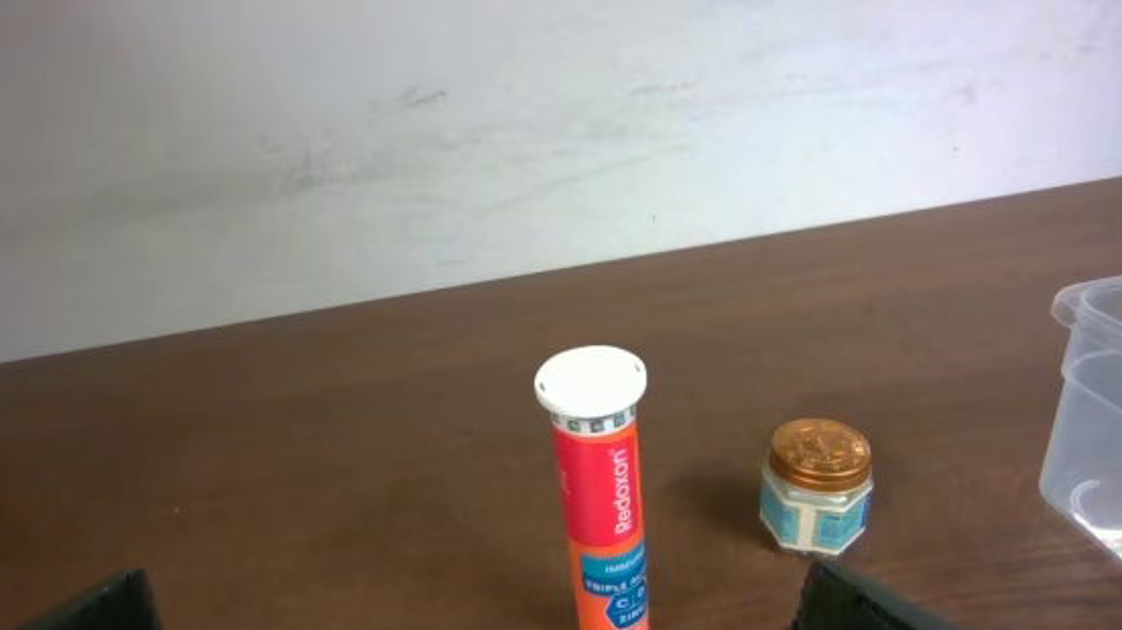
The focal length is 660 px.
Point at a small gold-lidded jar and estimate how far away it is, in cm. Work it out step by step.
Location: (818, 484)
Opposite edges: (807, 552), (826, 419)
Apparent size = √((826 - 807)² + (552 - 419)²) = 134 px
Actual size ≈ 5.9 cm
Depth = focal length × actual size / apparent size = 660 × 5.9 / 134 = 29.1 cm
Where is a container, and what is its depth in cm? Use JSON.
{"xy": [592, 379], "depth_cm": 20.0}
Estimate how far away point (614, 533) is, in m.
0.217
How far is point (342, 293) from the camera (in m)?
0.645
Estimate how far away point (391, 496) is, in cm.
38.5
